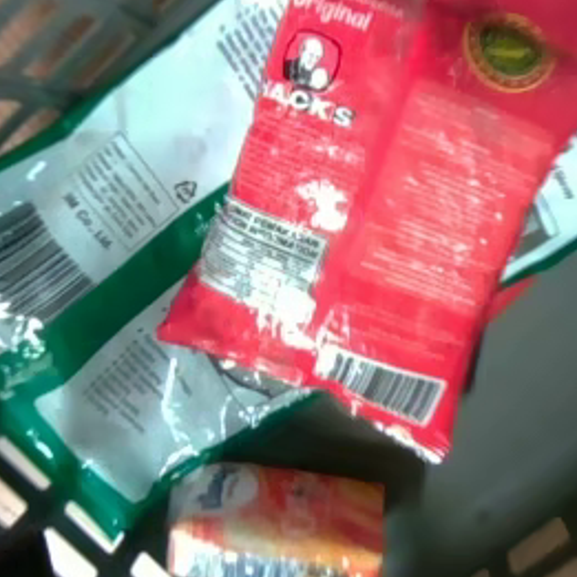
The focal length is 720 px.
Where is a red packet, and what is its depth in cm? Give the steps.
Location: (279, 527)
Endpoints: (174, 514), (381, 549)
Apparent span = √((381 − 174)² + (549 − 514)²) = 210 px
True span ≈ 7.3 cm
Distance = focal length × true span / apparent span = 720 × 7.3 / 210 = 25.0 cm
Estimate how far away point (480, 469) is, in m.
0.29
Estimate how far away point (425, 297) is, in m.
0.23
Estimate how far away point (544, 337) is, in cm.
27.0
